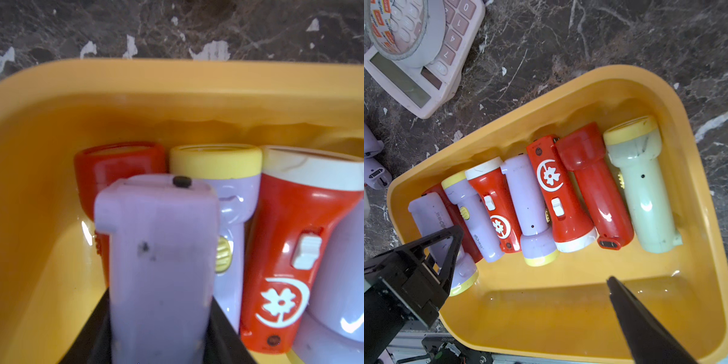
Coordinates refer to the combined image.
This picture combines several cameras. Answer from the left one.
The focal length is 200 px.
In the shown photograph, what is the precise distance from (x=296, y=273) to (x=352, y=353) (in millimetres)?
55

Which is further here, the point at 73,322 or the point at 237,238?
the point at 73,322

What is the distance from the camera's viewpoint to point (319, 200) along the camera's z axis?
0.097m

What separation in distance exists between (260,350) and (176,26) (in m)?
0.183

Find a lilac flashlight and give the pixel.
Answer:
(161,252)

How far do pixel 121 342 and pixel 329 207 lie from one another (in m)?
0.099

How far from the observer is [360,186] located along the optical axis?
97 millimetres

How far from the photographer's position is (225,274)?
4.15 inches

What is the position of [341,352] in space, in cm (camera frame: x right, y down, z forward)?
(8.7, 8.8, 12.4)

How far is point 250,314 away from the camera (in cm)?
12.2

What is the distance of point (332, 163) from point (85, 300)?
0.162m

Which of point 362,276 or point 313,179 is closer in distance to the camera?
point 313,179

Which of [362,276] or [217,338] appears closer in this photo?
[217,338]

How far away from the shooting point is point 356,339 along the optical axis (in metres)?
0.124

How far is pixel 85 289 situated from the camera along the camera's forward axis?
0.443ft

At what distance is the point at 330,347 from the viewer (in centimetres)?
12.6

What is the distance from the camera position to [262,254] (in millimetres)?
113

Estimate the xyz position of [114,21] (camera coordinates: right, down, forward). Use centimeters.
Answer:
(-3.8, -8.3, 10.8)
